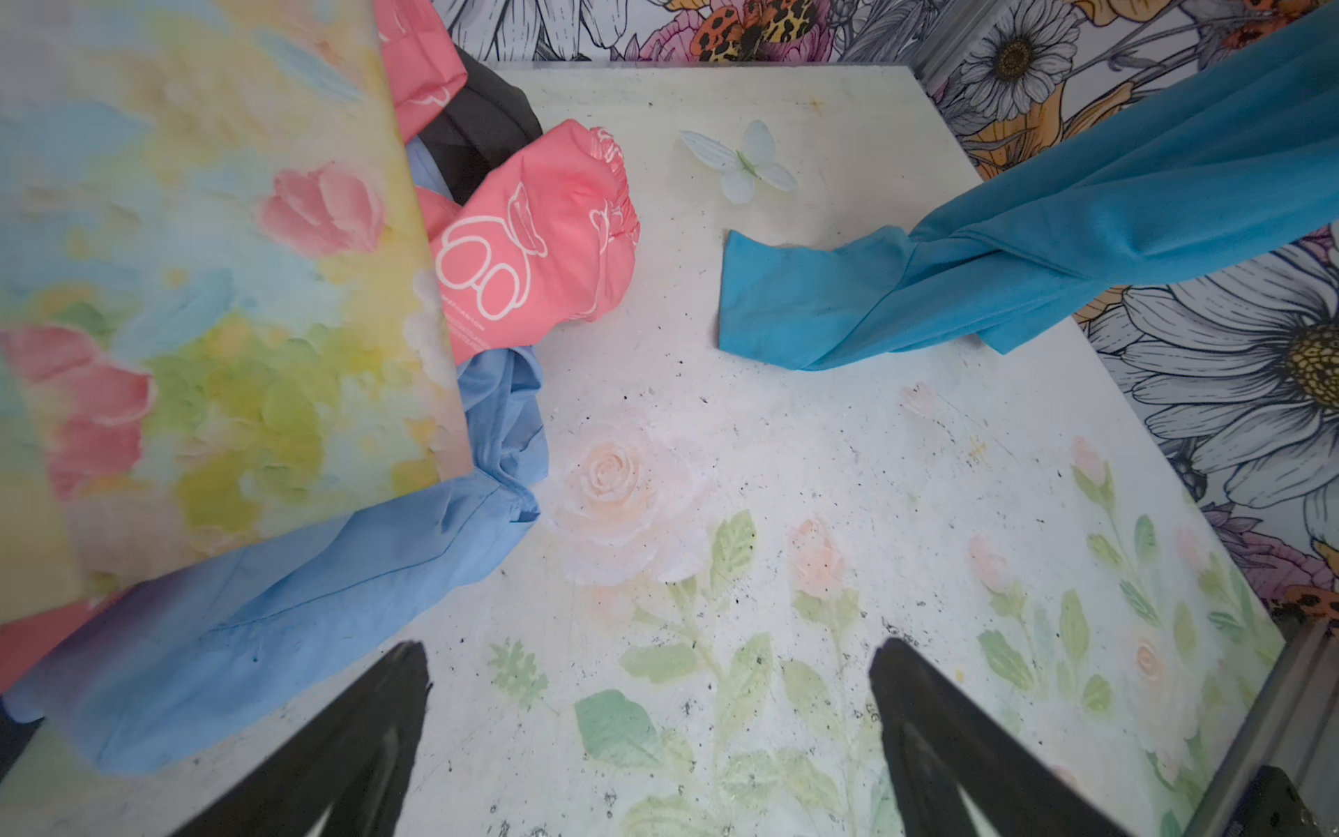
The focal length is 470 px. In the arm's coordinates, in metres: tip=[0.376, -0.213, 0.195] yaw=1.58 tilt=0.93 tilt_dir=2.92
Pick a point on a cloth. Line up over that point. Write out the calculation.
Cloth: at (1043, 236)
Spot straight below the gripper: (550, 650)
Error right in the picture ≈ 0.273 m
Error up in the picture ≈ 0.218 m
Picture right, in the arm's axes = (cos(yaw), sin(yaw)) = (cos(1.58), sin(1.58)) = (-0.009, 1.000)
Picture up, in the arm's axes = (-sin(yaw), cos(yaw)) = (-1.000, -0.009)
Move = error right · picture right + error up · picture up = 0.273 · (-0.009, 1.000) + 0.218 · (-1.000, -0.009) = (-0.220, 0.271) m
New position = tip + move = (0.376, -0.213) + (-0.220, 0.271) = (0.156, 0.058) m
Length of the move = √((-0.220)² + 0.271²) = 0.349 m
Lined up already (within 0.02 m)? 0.349 ≥ 0.02, so no
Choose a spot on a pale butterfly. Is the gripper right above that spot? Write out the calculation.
Pale butterfly: at (750, 164)
Spot straight below the gripper: (550, 650)
Error right in the picture ≈ 0.153 m
Error up in the picture ≈ 0.382 m
Picture right, in the arm's axes = (cos(yaw), sin(yaw)) = (cos(1.58), sin(1.58)) = (-0.009, 1.000)
Picture up, in the arm's axes = (-sin(yaw), cos(yaw)) = (-1.000, -0.009)
Move = error right · picture right + error up · picture up = 0.153 · (-0.009, 1.000) + 0.382 · (-1.000, -0.009) = (-0.383, 0.150) m
New position = tip + move = (0.376, -0.213) + (-0.383, 0.150) = (-0.007, -0.063) m
Length of the move = √((-0.383)² + 0.150²) = 0.411 m
Lined up (within 0.02 m)? 0.411 ≥ 0.02, so no
